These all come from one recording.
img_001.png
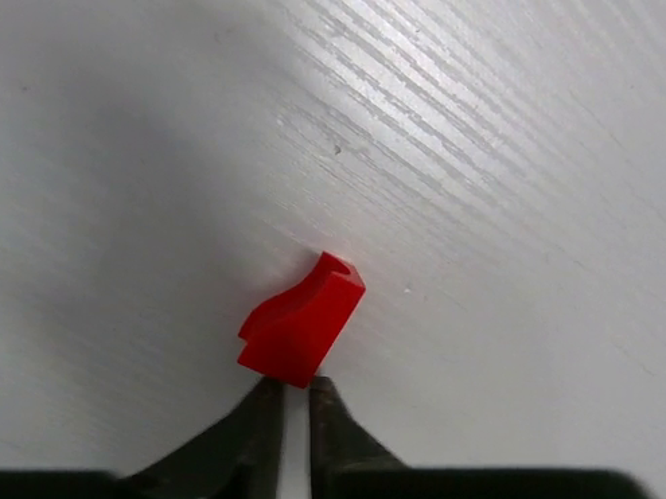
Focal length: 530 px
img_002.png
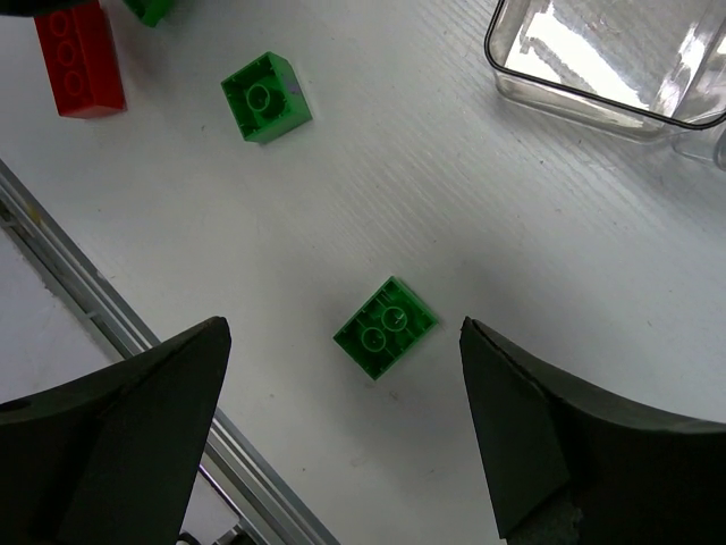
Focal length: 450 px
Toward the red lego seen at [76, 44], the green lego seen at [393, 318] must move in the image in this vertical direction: up.
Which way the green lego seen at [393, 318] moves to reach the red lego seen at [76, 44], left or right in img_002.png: left.
